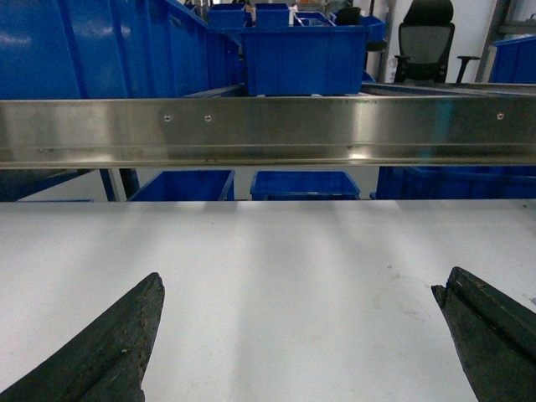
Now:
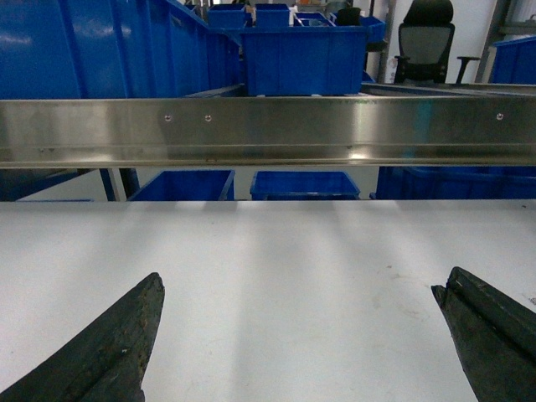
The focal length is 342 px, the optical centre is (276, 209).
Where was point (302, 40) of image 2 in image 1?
[302, 40]
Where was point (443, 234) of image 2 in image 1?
[443, 234]
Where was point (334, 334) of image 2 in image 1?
[334, 335]
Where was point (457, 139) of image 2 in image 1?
[458, 139]
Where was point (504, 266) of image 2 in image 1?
[505, 266]
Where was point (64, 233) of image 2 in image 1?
[63, 233]
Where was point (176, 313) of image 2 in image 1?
[176, 314]
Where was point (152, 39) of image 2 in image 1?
[152, 39]
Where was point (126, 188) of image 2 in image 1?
[126, 188]
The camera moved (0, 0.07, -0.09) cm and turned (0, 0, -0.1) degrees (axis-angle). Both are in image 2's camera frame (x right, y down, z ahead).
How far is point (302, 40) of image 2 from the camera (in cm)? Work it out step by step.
Same point in image 1: (302, 40)
Lens distortion: small
Corrected for the turn = (302, 40) rotated by (0, 0, 0.1) degrees = (302, 40)
Disparity in x = 302 - 302 = 0 px, too small to triangulate
Estimated depth: about 89.2 cm
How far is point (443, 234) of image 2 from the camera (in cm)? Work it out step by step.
Same point in image 1: (443, 234)
Lens distortion: small
Corrected for the turn = (443, 234) rotated by (0, 0, 0.1) degrees = (443, 234)
Disparity in x = 443 - 443 = 0 px, too small to triangulate
Estimated depth: about 49.4 cm
